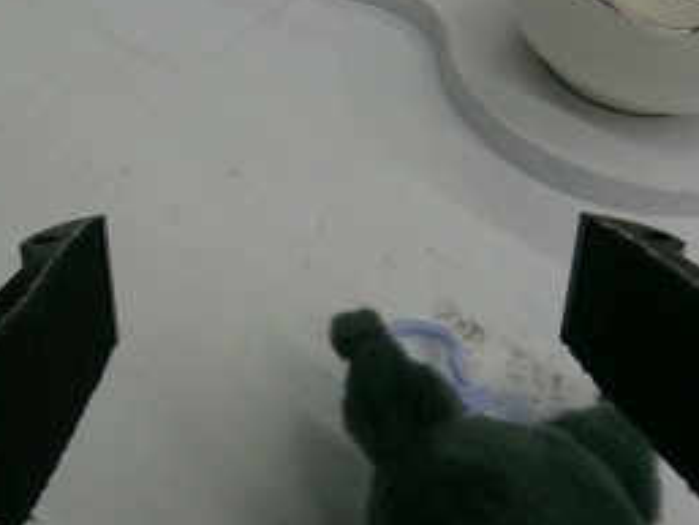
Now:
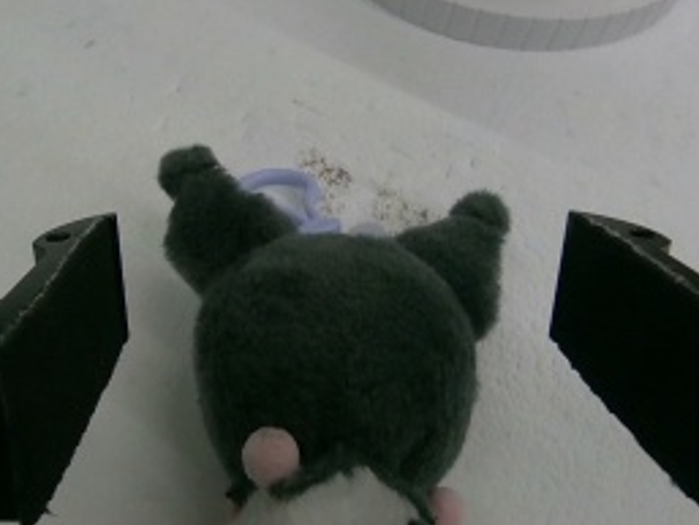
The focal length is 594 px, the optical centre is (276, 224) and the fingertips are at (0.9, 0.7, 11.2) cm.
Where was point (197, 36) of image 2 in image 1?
[332, 174]
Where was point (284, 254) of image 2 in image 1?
[477, 447]
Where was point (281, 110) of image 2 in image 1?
[415, 257]
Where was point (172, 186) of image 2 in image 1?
[347, 349]
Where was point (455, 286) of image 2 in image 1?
[625, 483]
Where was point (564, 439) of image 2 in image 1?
out of view
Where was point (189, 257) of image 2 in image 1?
[371, 429]
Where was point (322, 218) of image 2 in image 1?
[473, 385]
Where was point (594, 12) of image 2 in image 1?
out of view
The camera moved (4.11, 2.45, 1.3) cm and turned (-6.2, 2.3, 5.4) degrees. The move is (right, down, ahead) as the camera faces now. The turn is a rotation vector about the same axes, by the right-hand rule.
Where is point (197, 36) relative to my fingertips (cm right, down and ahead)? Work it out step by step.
Match in image 1: (332, 174)
Lens distortion: small
Corrected for the turn = (332, 174) rotated by (6.2, -2.3, -5.4) degrees = (301, 105)
Parallax in x = 301 - 197 = 104 px
Pixels from centre = 301 - 276 = 25 px
Depth = (focal length * move right - pixels from centre * move ahead) / parallax = (594 * 4.11 - 25 * 1.3) / 104 = (2441.34 - 32.5) / 104 = 2408.84 / 104 = 23.2 cm
Right of the camera = (x - centre x) * depth / focal length = (197 - 276) * 23.2 / 594 = -3.1 cm
Down from the camera = (y - centre y) * depth / focal length = (36 - 224) * 23.2 / 594 = -7.3 cm
From the fingertips = (right, down, depth) - fingertips = (-3.1, -7.3, 23.2) - (0.9, 0.7, 11.2) = (-4.0, -8.0, 12.0) cm
Between the fingers? no
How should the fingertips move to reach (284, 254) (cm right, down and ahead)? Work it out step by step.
Match in image 1: (477, 447)
Lens distortion: small
Corrected for the turn = (477, 447) rotated by (6.2, -2.3, -5.4) degrees = (461, 356)
Parallax in x = 461 - 284 = 177 px
Pixels from centre = 461 - 276 = 185 px
Depth = (focal length * move right - pixels from centre * move ahead) / parallax = (594 * 4.11 - 185 * 1.3) / 177 = (2441.34 - 240.5) / 177 = 2200.84 / 177 = 12.4 cm
Right of the camera = (x - centre x) * depth / focal length = (284 - 276) * 12.4 / 594 = 0.2 cm
Down from the camera = (y - centre y) * depth / focal length = (254 - 224) * 12.4 / 594 = 0.6 cm
From the fingertips = (right, down, depth) - fingertips = (0.2, 0.6, 12.4) - (0.9, 0.7, 11.2) = (-0.7, -0.1, 1.2) cm
Between the fingers? maybe
